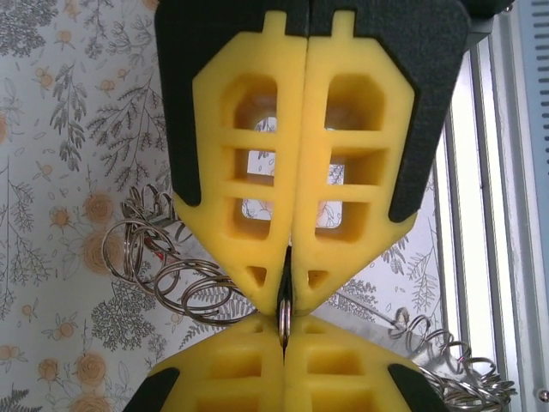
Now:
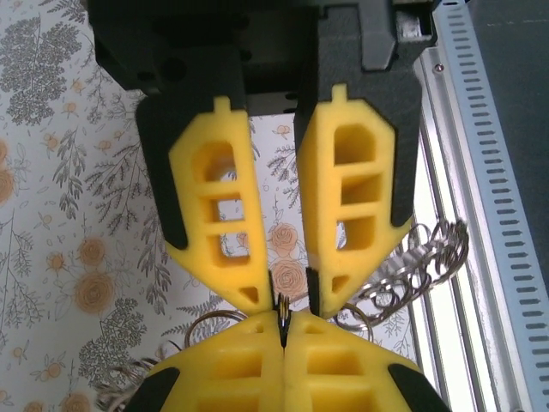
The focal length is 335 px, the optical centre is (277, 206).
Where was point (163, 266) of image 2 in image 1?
[177, 230]
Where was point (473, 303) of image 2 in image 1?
[510, 281]
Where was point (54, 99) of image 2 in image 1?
[44, 24]
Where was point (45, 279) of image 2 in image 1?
[49, 236]
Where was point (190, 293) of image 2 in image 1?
[206, 259]
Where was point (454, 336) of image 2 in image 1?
[485, 315]
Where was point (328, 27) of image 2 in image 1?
out of view
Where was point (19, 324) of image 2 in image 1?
[25, 281]
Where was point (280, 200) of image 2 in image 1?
hidden
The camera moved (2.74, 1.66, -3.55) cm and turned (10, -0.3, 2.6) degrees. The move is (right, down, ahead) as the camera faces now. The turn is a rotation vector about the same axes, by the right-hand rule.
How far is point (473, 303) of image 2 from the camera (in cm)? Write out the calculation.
Match in image 1: (510, 281)
Lens distortion: small
Without the rotation = (510, 281) rotated by (-10, 0.3, -2.6) degrees = (530, 334)
Parallax in x = 530 - 473 = 57 px
Pixels from centre = 530 - 277 = 253 px
Depth = (focal length * move right - pixels from centre * move ahead) / parallax = (335 * 2.74 - 253 * (-3.55)) / 57 = (917.9 - (-898.15)) / 57 = 1816.05 / 57 = 31.9 cm
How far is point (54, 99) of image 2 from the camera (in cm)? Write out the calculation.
Match in image 1: (44, 24)
Lens distortion: small
Without the rotation = (44, 24) rotated by (-10, 0.3, -2.6) degrees = (57, 104)
Parallax in y = 104 - 99 = 5 px, too small to triangulate
Depth by eye: about 39.4 cm
